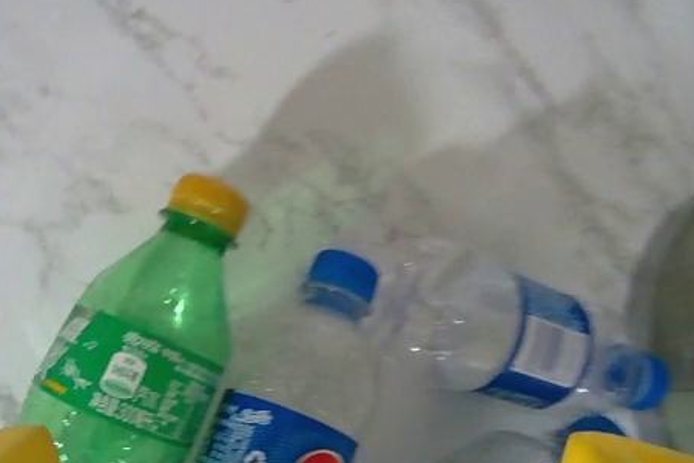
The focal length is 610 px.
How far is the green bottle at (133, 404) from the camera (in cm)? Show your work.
Real size ≈ 5.7 cm
Edges: (40, 364), (197, 433)
Size in pixels = √((197 − 40)² + (433 − 364)²) = 171 px
Depth = focal length × real size ÷ size in pixels = 610 × 5.7 ÷ 171 = 20.3 cm
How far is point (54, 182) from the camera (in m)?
0.248
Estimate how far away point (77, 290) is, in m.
0.247
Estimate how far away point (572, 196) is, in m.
0.334
